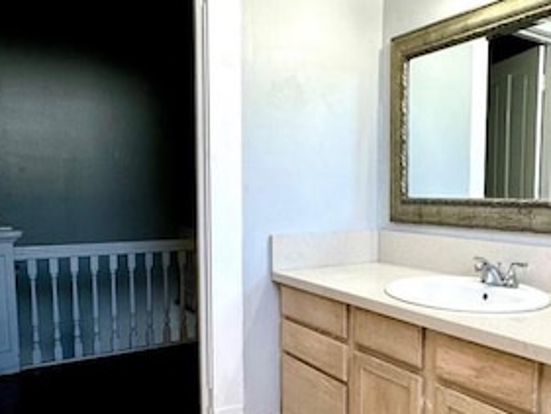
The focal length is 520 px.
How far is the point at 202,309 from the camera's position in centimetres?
212

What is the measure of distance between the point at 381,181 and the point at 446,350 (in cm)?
113

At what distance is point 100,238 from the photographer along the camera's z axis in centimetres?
419

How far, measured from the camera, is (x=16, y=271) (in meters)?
3.52

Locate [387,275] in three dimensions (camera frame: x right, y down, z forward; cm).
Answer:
(45, 28, 200)

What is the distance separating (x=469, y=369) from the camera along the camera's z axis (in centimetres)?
126

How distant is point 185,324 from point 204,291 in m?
1.88

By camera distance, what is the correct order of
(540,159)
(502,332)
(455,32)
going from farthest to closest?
(455,32) > (540,159) > (502,332)

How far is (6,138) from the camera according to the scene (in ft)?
12.8

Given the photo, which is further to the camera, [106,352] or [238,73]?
[106,352]

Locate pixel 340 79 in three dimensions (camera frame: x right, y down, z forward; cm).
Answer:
(30, -54, 229)

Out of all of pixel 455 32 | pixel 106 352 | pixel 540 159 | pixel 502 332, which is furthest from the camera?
pixel 106 352

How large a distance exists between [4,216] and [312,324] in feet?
9.02

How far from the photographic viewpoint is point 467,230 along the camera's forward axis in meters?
1.90

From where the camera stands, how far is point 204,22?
2.02m

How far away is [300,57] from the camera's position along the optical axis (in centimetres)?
221

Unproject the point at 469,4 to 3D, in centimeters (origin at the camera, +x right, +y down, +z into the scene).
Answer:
(73, -74, 190)

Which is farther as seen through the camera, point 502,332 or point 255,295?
point 255,295

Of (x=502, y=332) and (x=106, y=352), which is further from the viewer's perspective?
(x=106, y=352)

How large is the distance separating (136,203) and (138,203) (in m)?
0.01

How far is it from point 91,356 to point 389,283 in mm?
2514

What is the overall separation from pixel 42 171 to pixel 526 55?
3.35 metres

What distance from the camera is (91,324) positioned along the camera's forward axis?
3731mm
